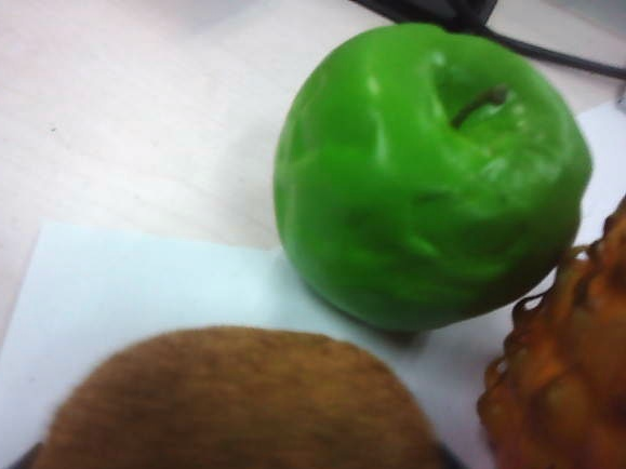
Rotate this picture by 180°. Which side is the brown kiwi seen at (x=231, y=427) on relative to the orange pineapple seen at (x=567, y=400), left or right?
=> right
To make the brown kiwi seen at (x=231, y=427) bump the green apple seen at (x=427, y=173) by a sideways shove, should the shove go leftward or rightward, as the camera sees it?
=> rightward
If a crop mistakenly cut the green apple seen at (x=427, y=173) out of the photo, which half was kept, right or left?
=> left
Seen from the wrist camera, if a straight sideways move brings the gripper against the orange pineapple seen at (x=567, y=400), which side of the orange pineapple seen at (x=567, y=400), right or left, stays untouched?
=> right
If the photo were flipped upside down, which of the orange pineapple seen at (x=567, y=400) or the green apple seen at (x=427, y=173) would end up nearer the bottom edge?
=> the green apple
